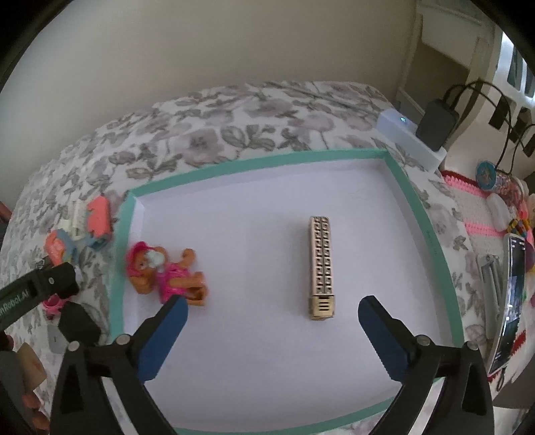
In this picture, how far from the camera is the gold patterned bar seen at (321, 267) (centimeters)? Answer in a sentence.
In camera coordinates, the gold patterned bar seen at (321, 267) has a depth of 14.8 cm.
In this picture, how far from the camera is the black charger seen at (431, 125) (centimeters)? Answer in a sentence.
In camera coordinates, the black charger seen at (431, 125) has a depth of 17.6 cm.
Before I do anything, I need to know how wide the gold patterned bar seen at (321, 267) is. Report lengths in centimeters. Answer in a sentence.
To grasp the gold patterned bar seen at (321, 267), the gripper must open about 1.6 cm.
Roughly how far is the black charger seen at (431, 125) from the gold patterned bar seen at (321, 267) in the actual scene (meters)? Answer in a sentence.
The distance separating the black charger seen at (431, 125) and the gold patterned bar seen at (321, 267) is roughly 0.239 m.
